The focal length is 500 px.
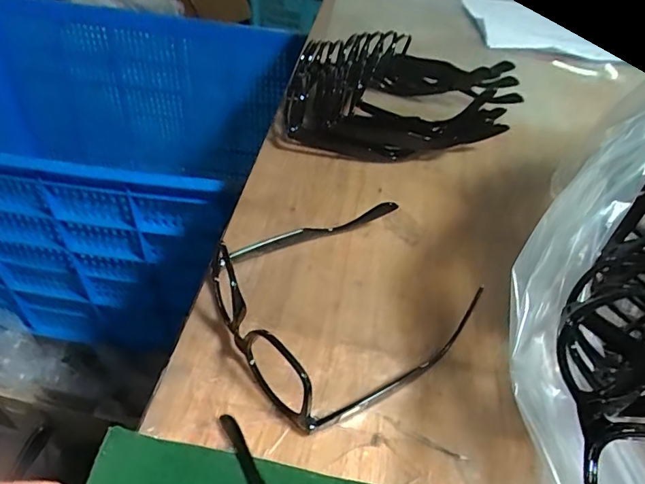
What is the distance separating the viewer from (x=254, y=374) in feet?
1.031

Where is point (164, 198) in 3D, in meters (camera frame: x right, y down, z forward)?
(-0.183, -0.051, 0.579)

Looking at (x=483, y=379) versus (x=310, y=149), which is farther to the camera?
(x=310, y=149)

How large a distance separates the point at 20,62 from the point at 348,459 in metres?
1.016

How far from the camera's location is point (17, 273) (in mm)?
715

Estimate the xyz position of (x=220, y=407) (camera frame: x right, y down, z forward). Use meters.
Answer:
(-0.061, 0.099, 0.297)

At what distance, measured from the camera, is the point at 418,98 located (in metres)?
0.572

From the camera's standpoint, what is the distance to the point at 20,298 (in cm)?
75.2

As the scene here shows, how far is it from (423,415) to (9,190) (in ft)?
1.847

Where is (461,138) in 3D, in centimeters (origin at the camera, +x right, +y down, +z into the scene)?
(13.8, -10.3, 49.7)

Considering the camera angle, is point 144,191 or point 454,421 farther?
point 144,191

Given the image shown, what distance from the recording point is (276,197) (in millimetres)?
435

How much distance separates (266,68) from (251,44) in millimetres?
45

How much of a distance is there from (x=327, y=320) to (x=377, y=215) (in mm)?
106

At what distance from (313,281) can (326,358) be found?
0.224ft

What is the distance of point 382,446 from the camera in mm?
291

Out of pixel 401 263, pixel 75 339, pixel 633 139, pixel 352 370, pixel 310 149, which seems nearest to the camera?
pixel 633 139

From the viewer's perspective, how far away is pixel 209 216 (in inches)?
22.96

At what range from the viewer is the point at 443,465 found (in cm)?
28.4

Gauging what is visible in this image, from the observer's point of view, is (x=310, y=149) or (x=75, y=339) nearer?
(x=310, y=149)

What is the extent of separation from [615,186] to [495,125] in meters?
0.234

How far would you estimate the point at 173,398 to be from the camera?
0.975ft

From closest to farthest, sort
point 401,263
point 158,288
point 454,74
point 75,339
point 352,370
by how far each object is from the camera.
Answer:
point 352,370
point 401,263
point 454,74
point 158,288
point 75,339
